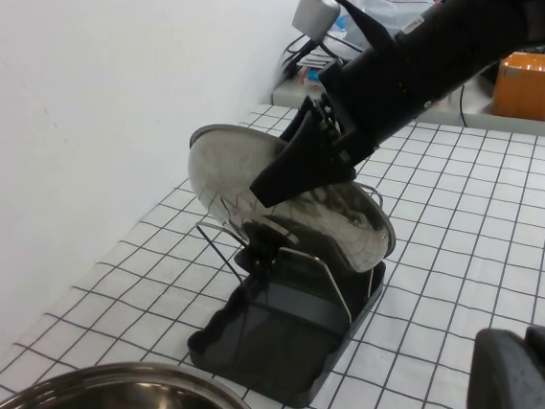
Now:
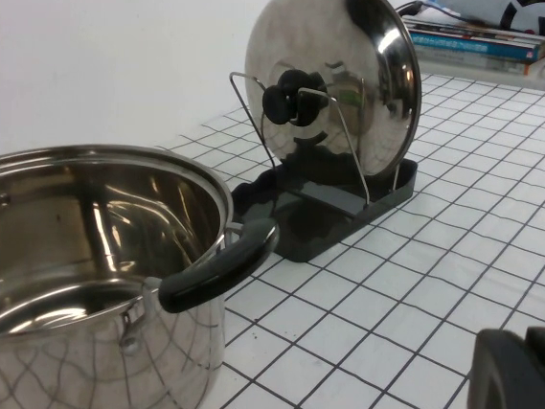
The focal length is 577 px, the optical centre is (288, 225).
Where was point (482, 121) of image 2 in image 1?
[415, 176]
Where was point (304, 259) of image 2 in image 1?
[304, 403]
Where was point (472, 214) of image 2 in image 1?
[443, 308]
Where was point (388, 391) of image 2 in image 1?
out of view
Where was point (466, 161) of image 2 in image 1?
[417, 234]
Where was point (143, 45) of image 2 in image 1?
[78, 175]
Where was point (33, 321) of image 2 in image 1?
out of view
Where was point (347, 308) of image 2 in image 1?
out of view
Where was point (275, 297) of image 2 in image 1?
out of view
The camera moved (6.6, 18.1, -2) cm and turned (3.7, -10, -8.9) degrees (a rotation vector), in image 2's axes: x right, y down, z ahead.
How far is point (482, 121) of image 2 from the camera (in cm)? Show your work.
In image 1: (415, 176)
Lens distortion: small
With the camera's turn undone = (415, 176) rotated by (-3.7, 10, 8.9) degrees = (529, 241)
Shift in y = 241 - 121 = 120 px
Pixels from centre = 241 - 225 = 16 px
Depth = (focal length * move down - pixels from centre * move ahead) / shift = (577 * 18.1 - 16 * (-2)) / 120 = (10443.7 - (-32)) / 120 = 10475.7 / 120 = 87.3 cm
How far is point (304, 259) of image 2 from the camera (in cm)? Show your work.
In image 1: (304, 403)
Lens distortion: small
With the camera's turn undone = (304, 403) rotated by (-3.7, 10, 8.9) degrees = (375, 456)
Shift in y = 456 - 259 = 197 px
Pixels from centre = 456 - 225 = 231 px
Depth = (focal length * move down - pixels from centre * move ahead) / shift = (577 * 18.1 - 231 * (-2)) / 197 = (10443.7 - (-462)) / 197 = 10905.7 / 197 = 55.4 cm
